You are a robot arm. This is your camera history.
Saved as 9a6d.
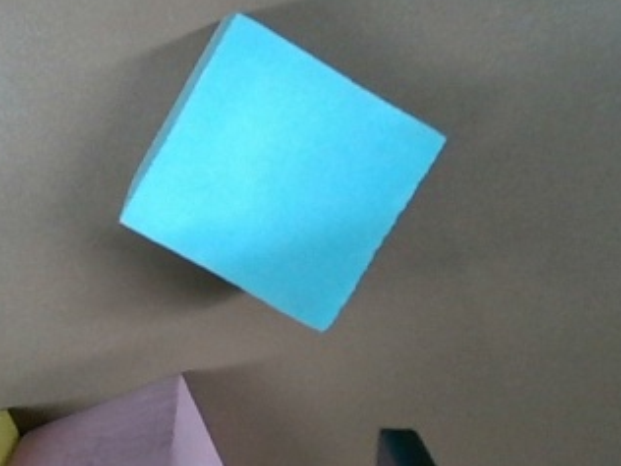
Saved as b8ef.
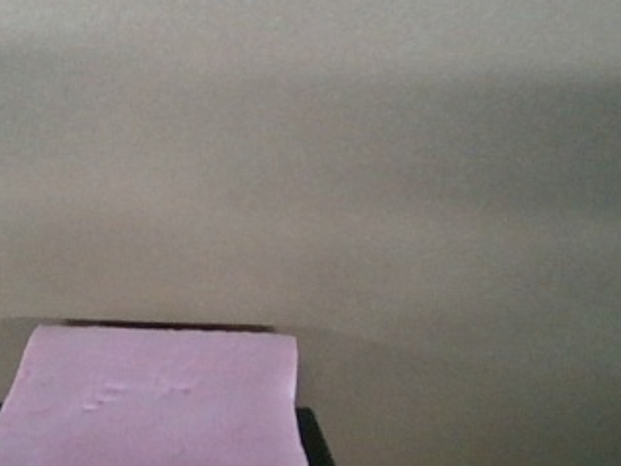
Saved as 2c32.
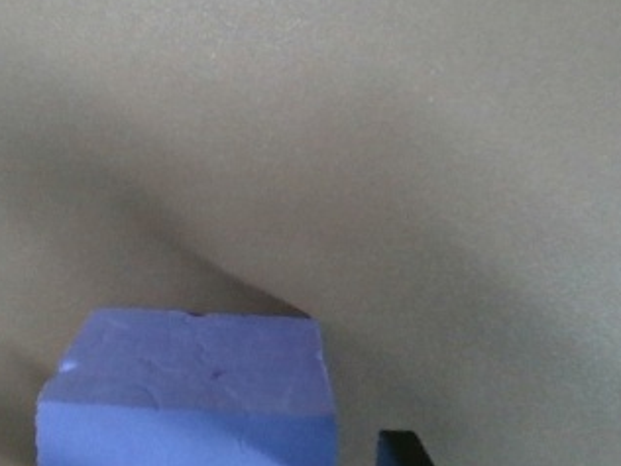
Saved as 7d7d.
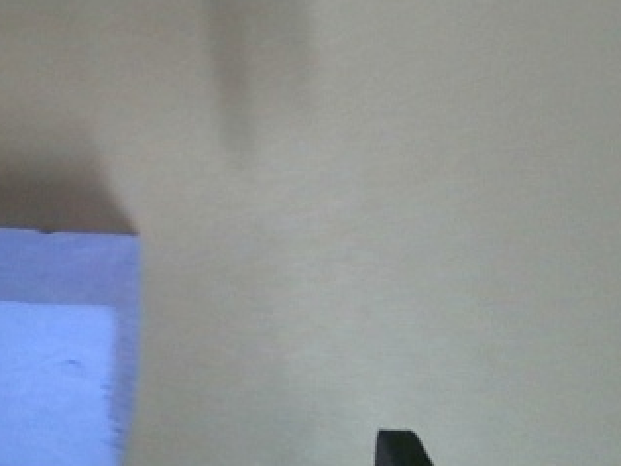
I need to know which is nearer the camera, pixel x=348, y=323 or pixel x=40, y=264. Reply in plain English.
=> Of pixel x=348, y=323 and pixel x=40, y=264, the shallower in depth is pixel x=40, y=264.
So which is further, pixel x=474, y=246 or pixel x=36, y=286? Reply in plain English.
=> Comparing pixel x=474, y=246 with pixel x=36, y=286, the object at greater depth is pixel x=474, y=246.
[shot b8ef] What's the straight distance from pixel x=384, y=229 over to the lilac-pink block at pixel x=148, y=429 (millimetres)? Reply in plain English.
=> The Euclidean distance from pixel x=384, y=229 to the lilac-pink block at pixel x=148, y=429 measures 72 mm.
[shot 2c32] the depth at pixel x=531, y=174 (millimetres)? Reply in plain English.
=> Relative to the camera, pixel x=531, y=174 sits at a depth of 207 mm.
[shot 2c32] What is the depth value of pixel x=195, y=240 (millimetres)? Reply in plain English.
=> The camera sees pixel x=195, y=240 at a depth of 202 mm.
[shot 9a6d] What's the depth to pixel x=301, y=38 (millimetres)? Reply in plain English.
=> Pixel x=301, y=38 sits 239 mm from the camera.
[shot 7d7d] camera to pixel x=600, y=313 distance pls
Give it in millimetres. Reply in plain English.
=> Pixel x=600, y=313 has a depth from the camera of 289 mm.
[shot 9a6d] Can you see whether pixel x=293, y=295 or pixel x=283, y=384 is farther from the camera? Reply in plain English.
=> Of pixel x=293, y=295 and pixel x=283, y=384, the camera is farther from pixel x=283, y=384.
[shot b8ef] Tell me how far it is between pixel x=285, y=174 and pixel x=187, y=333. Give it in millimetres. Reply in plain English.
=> distance from pixel x=285, y=174 to pixel x=187, y=333 is roughly 42 mm
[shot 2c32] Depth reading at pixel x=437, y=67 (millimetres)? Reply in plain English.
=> Pixel x=437, y=67 is at a depth of 198 mm.
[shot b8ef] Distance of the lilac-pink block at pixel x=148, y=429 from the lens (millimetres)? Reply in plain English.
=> The range from the camera to the lilac-pink block at pixel x=148, y=429 is 133 mm.
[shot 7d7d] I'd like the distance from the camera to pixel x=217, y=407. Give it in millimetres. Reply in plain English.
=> Pixel x=217, y=407 has a depth from the camera of 283 mm.
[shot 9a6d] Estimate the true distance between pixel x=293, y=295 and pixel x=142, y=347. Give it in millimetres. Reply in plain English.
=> In the real scene, pixel x=293, y=295 and pixel x=142, y=347 are separated by 83 mm, point to point.
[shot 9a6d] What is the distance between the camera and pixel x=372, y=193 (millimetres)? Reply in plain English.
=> From where the picture was taken, pixel x=372, y=193 is about 194 mm away.
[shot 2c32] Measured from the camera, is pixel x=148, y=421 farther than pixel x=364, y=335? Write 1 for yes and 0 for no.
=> 0
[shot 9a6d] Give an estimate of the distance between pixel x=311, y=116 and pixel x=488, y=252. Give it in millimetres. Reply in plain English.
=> The estimated distance from pixel x=488, y=252 to pixel x=311, y=116 is 105 mm.
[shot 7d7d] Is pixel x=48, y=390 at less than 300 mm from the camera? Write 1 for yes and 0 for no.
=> 1
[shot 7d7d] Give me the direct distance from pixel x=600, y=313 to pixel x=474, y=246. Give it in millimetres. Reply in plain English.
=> The estimated distance from pixel x=474, y=246 to pixel x=600, y=313 is 54 mm.
